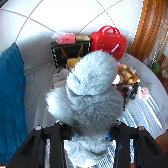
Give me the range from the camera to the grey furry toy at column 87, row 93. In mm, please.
Around 77 millimeters
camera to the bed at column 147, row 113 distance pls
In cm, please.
Around 35.1 centimeters
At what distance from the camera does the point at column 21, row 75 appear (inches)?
Around 14.4 inches
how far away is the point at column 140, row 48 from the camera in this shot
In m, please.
Around 0.794 meters
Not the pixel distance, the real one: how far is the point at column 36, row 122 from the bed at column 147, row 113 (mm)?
Around 654 millimeters
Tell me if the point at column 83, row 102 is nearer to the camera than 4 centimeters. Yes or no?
No
